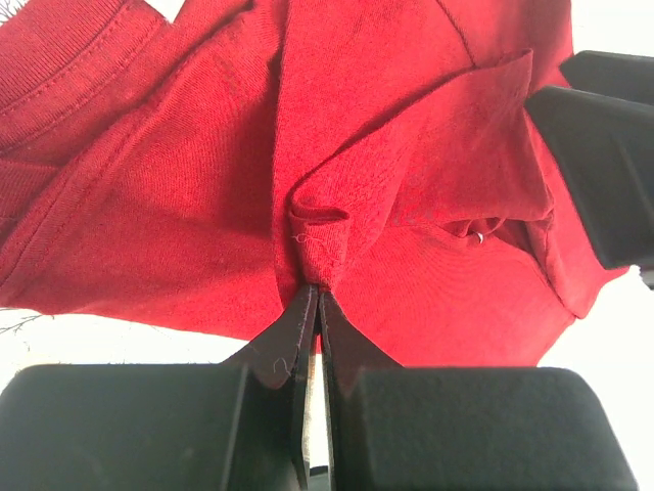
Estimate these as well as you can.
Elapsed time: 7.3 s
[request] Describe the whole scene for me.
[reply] A piece of red knit fabric, which looks like a garment, lies crumpled and folded on a white surface. Two dark gripper fingers come in from the bottom and meet at a fold in the fabric. Another dark object is partly visible at the right edge.
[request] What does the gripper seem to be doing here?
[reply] It seems to be handling a garment, pinching a fold of it between its fingertips.
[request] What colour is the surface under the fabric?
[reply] White
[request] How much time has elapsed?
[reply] 7.3 s
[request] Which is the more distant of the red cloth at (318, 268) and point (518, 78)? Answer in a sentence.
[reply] Point (518, 78), it's more distant.
